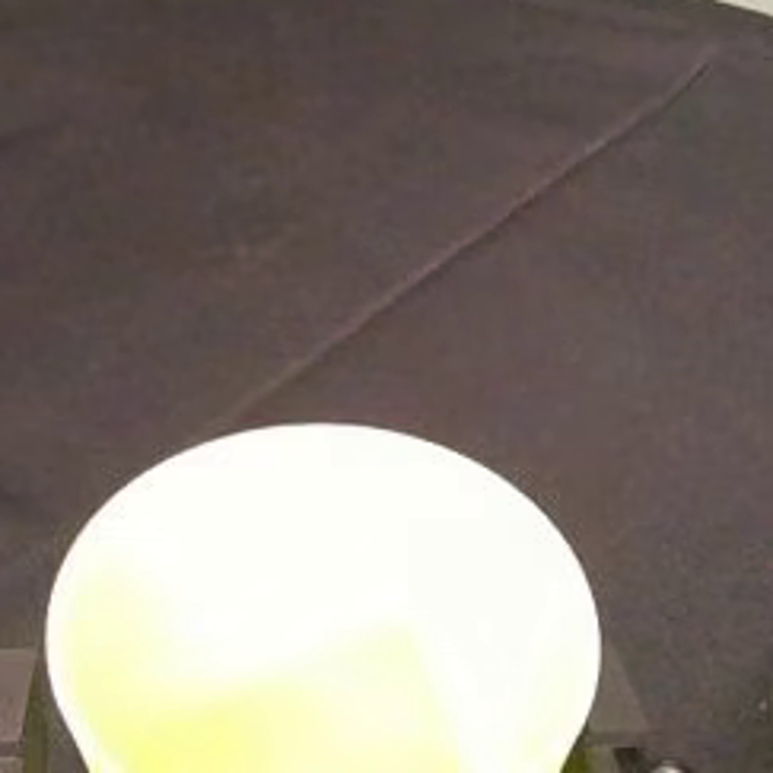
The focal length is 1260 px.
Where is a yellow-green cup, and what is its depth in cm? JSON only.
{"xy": [326, 637], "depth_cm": 17.8}
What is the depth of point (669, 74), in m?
0.433
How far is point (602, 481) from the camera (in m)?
0.277
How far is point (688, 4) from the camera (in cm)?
47.8
